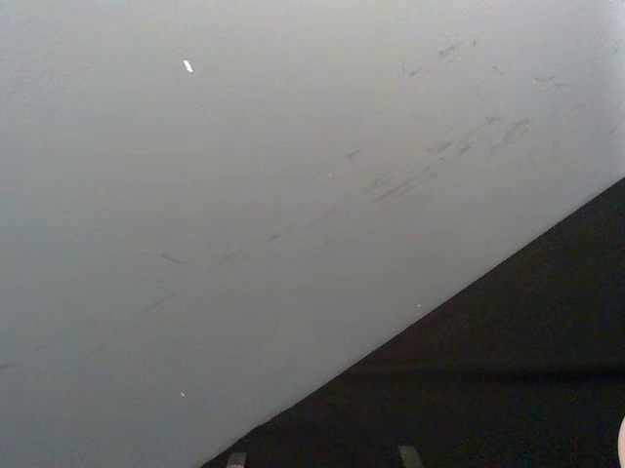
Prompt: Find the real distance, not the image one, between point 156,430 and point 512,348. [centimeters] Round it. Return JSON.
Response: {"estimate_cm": 37}

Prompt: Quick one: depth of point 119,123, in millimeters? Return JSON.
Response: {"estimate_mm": 328}

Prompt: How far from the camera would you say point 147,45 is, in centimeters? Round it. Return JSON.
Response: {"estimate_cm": 32}

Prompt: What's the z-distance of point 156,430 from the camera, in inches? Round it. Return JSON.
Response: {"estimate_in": 16}

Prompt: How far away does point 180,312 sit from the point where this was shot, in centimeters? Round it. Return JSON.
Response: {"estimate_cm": 38}

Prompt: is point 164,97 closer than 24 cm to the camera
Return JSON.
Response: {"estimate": false}

